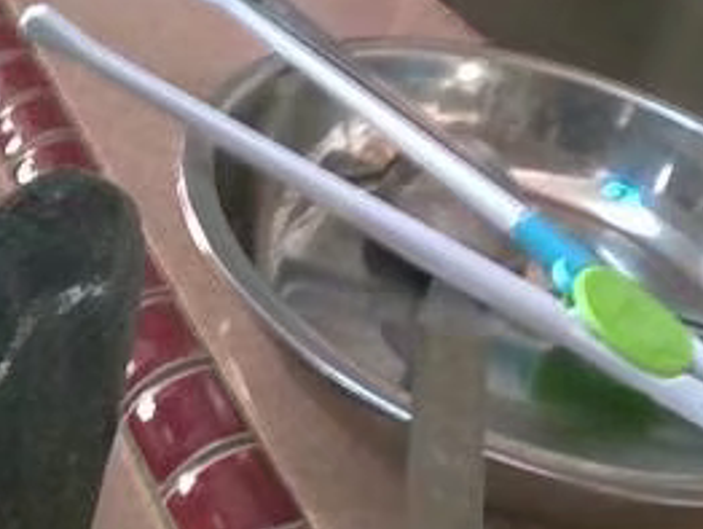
What's the distance from my viewpoint to pixel column 535, row 162?
=> Depth: 0.265 meters.
What is the true 3D distance from pixel column 143, row 430 to pixel column 105, row 170?
=> The distance is about 0.076 meters.
Depth to pixel column 240, row 508, please.
=> 0.176 meters, roughly.
What is the depth value of pixel column 425, row 441?
=> It's roughly 0.149 meters from the lens.
